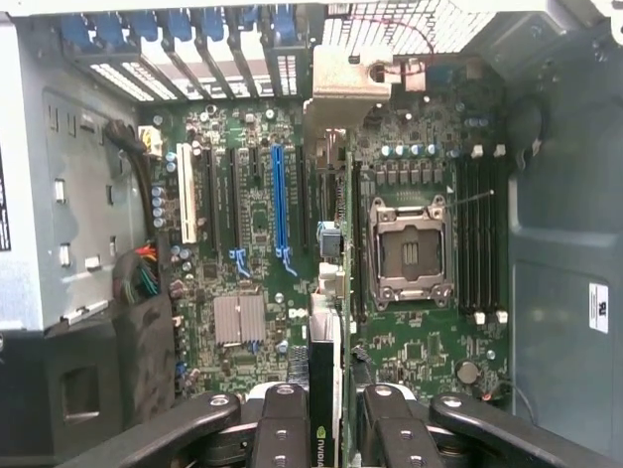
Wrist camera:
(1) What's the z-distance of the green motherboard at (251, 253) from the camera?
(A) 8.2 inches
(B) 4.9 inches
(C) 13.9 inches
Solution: C
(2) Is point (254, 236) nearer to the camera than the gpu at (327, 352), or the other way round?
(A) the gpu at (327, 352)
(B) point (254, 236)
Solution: A
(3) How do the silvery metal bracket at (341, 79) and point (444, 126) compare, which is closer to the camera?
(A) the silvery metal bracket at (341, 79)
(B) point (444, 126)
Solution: A
